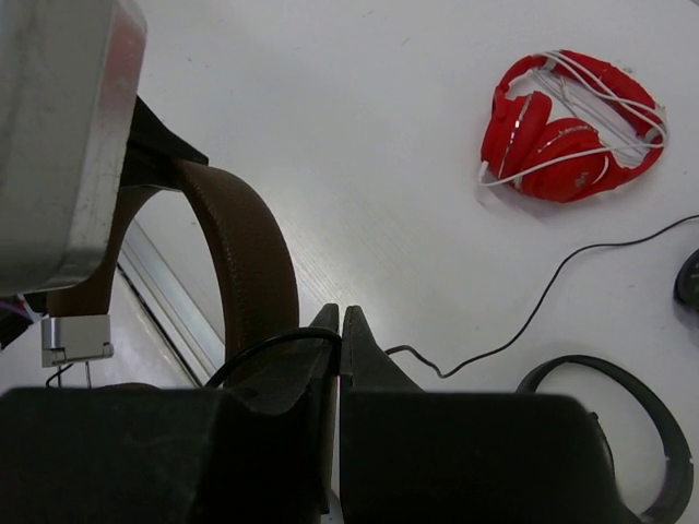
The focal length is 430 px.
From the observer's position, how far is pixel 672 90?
492 mm

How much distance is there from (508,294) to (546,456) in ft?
1.358

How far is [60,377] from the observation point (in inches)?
15.43

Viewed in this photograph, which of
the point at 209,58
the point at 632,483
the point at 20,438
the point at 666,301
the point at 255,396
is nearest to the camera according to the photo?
the point at 20,438

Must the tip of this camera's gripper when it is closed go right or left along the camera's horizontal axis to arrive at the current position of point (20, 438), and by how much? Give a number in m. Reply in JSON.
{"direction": "left", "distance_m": 0.019}

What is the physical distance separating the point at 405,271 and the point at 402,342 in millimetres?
71

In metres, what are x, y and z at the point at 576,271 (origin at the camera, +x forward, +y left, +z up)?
(0.427, -0.217, -0.012)

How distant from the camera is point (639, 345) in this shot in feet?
1.322

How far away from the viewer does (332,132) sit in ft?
1.586

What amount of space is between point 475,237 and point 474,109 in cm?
15.7

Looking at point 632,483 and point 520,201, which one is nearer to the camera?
point 632,483

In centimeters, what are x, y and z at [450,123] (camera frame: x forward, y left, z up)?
(48.4, -10.3, 15.3)

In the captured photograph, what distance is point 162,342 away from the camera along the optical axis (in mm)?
409

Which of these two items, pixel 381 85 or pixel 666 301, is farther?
pixel 381 85

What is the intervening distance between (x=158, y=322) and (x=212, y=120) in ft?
0.772

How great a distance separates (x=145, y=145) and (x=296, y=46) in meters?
0.432

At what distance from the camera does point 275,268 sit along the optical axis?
6.45 inches

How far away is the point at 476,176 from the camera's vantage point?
462 mm

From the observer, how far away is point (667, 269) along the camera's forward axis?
42.6cm

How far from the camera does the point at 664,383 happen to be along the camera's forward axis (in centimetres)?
39.2

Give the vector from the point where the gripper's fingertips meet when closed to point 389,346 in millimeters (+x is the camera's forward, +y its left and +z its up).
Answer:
(259, -35, -64)

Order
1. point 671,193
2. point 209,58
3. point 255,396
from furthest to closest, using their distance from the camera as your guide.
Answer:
point 209,58
point 671,193
point 255,396

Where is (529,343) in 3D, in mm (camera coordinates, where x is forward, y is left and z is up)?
(406, -162, -80)

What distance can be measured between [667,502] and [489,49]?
492 millimetres

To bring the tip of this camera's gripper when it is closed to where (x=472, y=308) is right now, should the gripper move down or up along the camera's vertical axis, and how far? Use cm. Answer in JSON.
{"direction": "down", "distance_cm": 2.9}

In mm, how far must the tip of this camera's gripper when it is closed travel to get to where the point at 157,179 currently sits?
89

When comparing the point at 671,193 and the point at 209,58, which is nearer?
the point at 671,193
